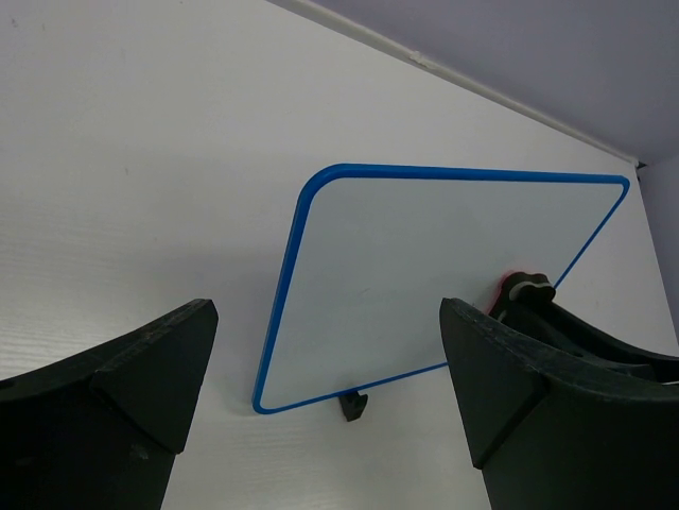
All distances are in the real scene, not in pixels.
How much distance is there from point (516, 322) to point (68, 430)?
31.4 cm

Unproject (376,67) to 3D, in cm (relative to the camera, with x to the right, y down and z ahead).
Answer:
(4.1, -23.5, 50.2)

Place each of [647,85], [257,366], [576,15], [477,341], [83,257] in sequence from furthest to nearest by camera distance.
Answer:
[647,85], [576,15], [257,366], [83,257], [477,341]

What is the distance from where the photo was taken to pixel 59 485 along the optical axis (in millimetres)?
71

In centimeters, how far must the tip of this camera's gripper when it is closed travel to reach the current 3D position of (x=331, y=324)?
12.5

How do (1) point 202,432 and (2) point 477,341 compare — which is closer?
(2) point 477,341

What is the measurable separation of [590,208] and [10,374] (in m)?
0.43

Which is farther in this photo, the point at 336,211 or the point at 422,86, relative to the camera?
the point at 422,86

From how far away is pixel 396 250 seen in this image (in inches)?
9.76

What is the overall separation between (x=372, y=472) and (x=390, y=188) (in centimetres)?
26.3

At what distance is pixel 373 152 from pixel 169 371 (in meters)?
0.39

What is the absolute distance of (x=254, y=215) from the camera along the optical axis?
372 mm

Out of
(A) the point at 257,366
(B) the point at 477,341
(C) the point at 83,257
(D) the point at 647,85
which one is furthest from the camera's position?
(D) the point at 647,85

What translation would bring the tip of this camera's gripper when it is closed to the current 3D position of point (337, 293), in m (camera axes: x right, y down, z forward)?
(0.003, 0.004, 0.102)

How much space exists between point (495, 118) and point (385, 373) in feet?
1.38

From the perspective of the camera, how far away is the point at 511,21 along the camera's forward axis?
0.51 m

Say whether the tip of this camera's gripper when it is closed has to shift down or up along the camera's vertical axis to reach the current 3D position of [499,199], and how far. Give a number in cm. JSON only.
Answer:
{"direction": "up", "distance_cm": 5.5}

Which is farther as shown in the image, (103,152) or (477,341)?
(103,152)

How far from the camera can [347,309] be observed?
269mm

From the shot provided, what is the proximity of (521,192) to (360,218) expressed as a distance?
0.12 m

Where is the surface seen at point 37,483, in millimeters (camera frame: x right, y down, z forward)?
(-49, 36, 67)

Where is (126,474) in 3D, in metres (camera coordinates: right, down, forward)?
(-0.047, 0.047, 0.090)

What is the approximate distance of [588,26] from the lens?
51.4 cm

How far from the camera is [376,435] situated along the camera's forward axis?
36.8 cm

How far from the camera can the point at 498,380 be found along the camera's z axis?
3.85 inches

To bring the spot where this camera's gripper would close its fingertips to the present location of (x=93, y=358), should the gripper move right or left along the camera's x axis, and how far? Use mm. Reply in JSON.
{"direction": "left", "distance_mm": 49}

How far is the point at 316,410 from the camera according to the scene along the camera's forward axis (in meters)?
0.35
